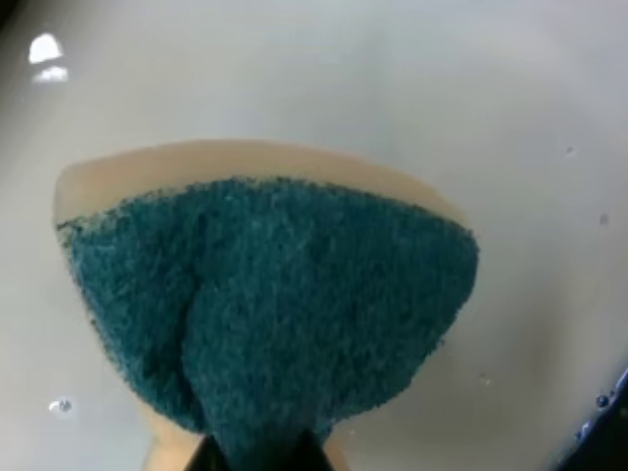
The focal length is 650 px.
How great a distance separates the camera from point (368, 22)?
0.490 ft

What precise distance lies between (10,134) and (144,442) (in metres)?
0.08

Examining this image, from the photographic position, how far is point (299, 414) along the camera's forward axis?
0.09 metres

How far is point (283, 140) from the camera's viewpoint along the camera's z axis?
15.1 centimetres

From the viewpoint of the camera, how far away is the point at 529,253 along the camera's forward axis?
6.40 inches

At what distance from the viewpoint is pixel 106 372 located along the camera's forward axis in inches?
6.01

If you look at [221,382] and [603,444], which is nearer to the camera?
[221,382]

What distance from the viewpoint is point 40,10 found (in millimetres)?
138

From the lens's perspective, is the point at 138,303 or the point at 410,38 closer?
the point at 138,303

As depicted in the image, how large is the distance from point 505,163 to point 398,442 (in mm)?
74

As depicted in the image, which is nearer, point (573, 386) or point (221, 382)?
point (221, 382)

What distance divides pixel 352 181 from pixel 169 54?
0.167 feet

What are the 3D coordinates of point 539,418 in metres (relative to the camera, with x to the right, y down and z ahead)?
(0.057, 0.047, 0.169)

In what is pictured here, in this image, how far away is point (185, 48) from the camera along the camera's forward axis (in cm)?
14.4

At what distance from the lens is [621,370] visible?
6.69 inches

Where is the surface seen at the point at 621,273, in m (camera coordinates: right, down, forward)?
(0.076, 0.009, 0.166)

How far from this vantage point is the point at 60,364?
15.1 cm

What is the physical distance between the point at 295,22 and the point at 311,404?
9.2 centimetres

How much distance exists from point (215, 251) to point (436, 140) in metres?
0.08

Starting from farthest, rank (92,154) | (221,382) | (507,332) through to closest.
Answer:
(507,332) > (92,154) > (221,382)

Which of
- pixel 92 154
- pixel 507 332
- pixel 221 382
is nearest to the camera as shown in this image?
pixel 221 382

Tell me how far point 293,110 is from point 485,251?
58 millimetres

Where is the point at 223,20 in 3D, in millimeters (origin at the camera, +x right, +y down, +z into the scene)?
(-21, -48, 145)
